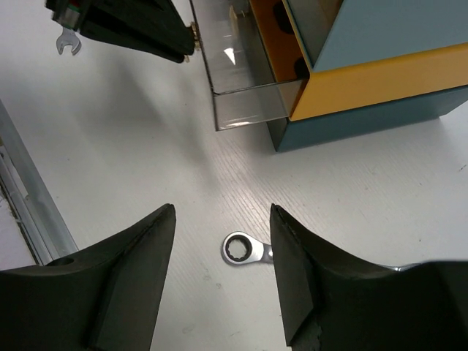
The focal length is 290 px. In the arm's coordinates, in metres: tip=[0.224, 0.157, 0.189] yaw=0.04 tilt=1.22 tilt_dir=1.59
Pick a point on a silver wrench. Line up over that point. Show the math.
Silver wrench: pixel (69, 38)
Where the gripper would land: (220, 246)
Error right in the picture ≈ -0.211 m
Error up in the picture ≈ 0.272 m
Picture right, in the arm's axes = (cos(yaw), sin(yaw)) = (cos(0.04), sin(0.04)) = (0.999, 0.040)
Picture up, in the arm's axes = (-sin(yaw), cos(yaw)) = (-0.040, 0.999)
Move = error right × picture right + error up × picture up = -0.211 × (0.999, 0.040) + 0.272 × (-0.040, 0.999) = (-0.222, 0.263) m
Target = tip + move = (0.224, 0.157) + (-0.222, 0.263) = (0.002, 0.420) m
Distance to move = √((-0.222)² + 0.263²) = 0.344 m
Lined up before the move (within 0.02 m)? 0.344 ≥ 0.02, so no
